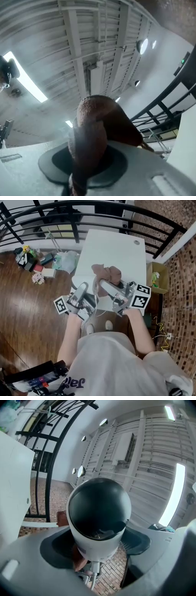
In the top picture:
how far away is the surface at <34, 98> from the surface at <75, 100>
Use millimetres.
About 1731 mm.

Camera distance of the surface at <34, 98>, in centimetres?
About 157.1 cm.

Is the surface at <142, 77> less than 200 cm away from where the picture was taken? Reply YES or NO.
NO.

